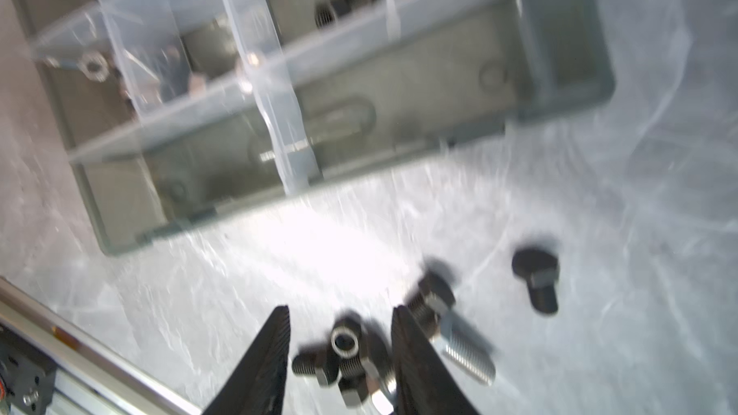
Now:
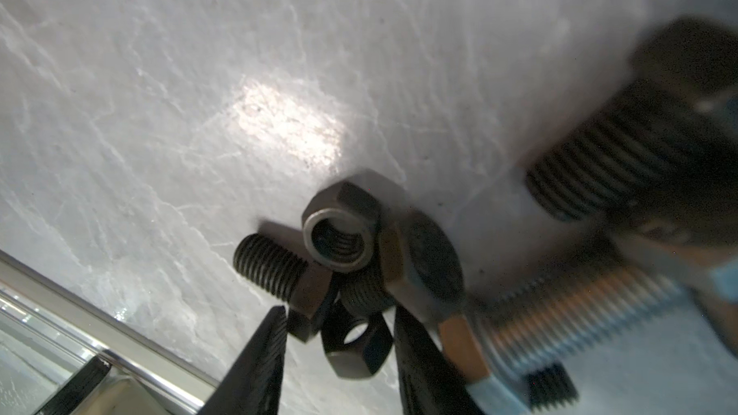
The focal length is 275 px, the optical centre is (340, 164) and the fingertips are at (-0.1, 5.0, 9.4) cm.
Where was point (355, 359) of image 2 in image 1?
[354, 394]
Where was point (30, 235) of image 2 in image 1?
[165, 351]
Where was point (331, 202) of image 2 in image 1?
[342, 327]
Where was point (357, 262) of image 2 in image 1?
[352, 352]
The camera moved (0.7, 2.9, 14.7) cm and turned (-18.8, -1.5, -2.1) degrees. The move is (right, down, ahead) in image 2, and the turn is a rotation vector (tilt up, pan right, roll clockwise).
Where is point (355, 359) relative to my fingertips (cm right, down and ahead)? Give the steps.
Same point in image 1: (354, 394)
Lens distortion: small, but non-square pixels can throw off triangulation
Depth ≈ 7.8 cm
Right of the camera ≈ 0.4 cm
Down from the camera ≈ 5.2 cm
Offset = (right, down, depth) − fingertips = (0.4, 5.2, 7.8) − (-0.1, 5.0, 9.4) = (0.5, 0.2, -1.6) cm
Would closing now pinch that exact spot? yes
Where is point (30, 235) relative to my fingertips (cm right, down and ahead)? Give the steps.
Same point in image 1: (165, 351)
Lens distortion: small
With the camera's turn undone = (165, 351) rotated by (18.8, 1.5, 2.1) degrees = (194, 233)
Disparity in x = 194 − 30 = 164 px
Pixels from centre = 194 − 340 = -146 px
Depth = (focal length × move right − pixels from centre × move ahead) / disparity = (275 × 0.7 − (-146) × 14.7) / 164 = (192.5 − (-2146.2)) / 164 = 2338.7 / 164 = 14.3 cm
Right of the camera ≈ -16.2 cm
Down from the camera ≈ 3.5 cm
Offset = (right, down, depth) − fingertips = (-16.2, 3.5, 14.3) − (-0.1, 5.0, 9.4) = (-16.1, -1.5, 4.9) cm
Would closing now pinch that exact spot? no
